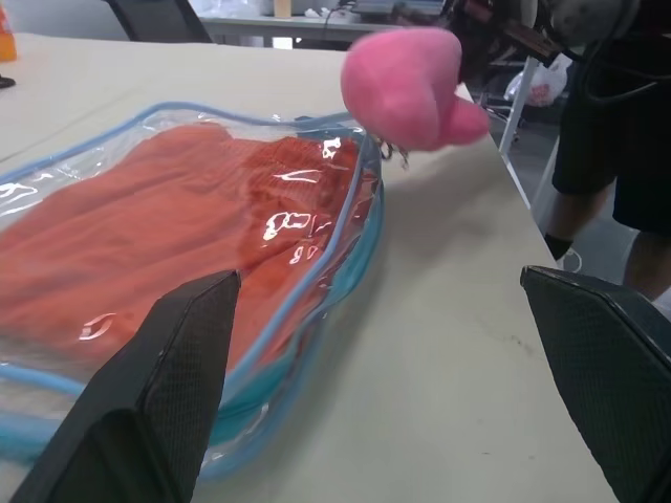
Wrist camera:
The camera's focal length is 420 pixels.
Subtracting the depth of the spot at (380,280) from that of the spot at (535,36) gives 6.5 centimeters.
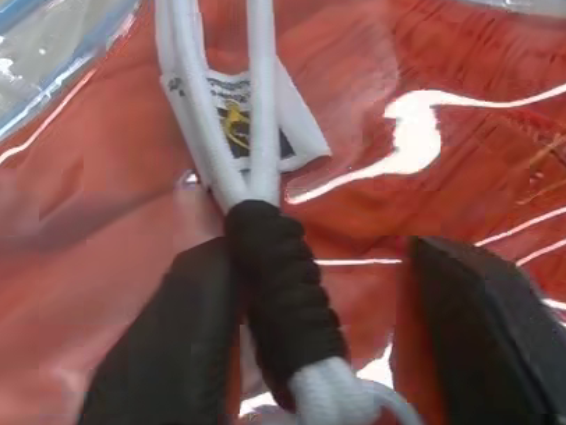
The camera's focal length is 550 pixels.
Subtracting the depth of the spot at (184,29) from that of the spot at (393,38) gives 2.4 centimeters.
